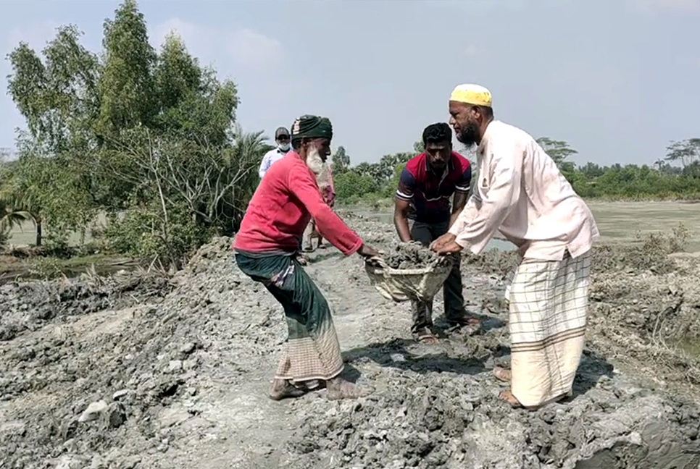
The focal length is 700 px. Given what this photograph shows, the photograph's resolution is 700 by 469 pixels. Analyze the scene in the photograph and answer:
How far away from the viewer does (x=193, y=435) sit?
435 cm

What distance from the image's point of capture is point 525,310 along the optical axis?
3.98 meters

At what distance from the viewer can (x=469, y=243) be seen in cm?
401

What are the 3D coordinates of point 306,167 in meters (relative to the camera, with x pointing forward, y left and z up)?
(4.26, 0.26, 0.41)

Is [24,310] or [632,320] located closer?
[632,320]

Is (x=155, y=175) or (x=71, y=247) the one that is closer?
(x=155, y=175)

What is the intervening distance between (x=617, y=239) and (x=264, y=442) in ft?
55.4

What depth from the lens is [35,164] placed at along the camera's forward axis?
24.2 metres

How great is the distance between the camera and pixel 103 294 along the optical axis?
1245 cm

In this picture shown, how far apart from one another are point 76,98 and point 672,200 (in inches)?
1296

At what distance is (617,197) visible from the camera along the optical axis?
141 feet

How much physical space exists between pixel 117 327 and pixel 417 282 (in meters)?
7.34

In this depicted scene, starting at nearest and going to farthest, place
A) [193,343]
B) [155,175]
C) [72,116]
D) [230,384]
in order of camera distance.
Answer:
1. [230,384]
2. [193,343]
3. [155,175]
4. [72,116]

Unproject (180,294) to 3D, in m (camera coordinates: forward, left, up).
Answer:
(11.30, 2.74, -0.98)

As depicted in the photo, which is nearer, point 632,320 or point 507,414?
point 507,414

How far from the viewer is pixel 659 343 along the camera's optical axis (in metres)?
7.09

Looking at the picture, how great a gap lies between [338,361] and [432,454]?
3.07 feet

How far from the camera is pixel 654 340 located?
6953 mm

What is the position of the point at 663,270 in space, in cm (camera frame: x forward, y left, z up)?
(1141, -513, -59)

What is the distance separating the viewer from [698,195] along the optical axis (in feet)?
133

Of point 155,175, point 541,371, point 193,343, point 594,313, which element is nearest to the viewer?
point 541,371

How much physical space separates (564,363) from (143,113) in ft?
75.5

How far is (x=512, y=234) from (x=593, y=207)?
34.9 m
